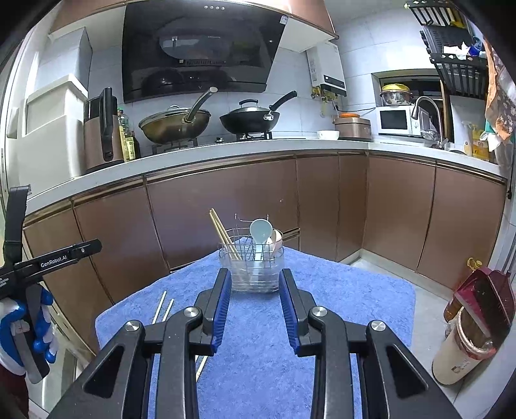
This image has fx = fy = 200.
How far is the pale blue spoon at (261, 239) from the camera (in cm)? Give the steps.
True size ~ 8.8 cm
Endpoints: (261, 219), (261, 260)
Size in the image = 260 - 219 = 41 px
Distance from the camera = focal length * true size / size in the image = 200 * 8.8 / 41 = 42.9 cm
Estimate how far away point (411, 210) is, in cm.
84.7
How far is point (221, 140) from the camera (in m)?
0.732
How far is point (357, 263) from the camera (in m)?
1.228
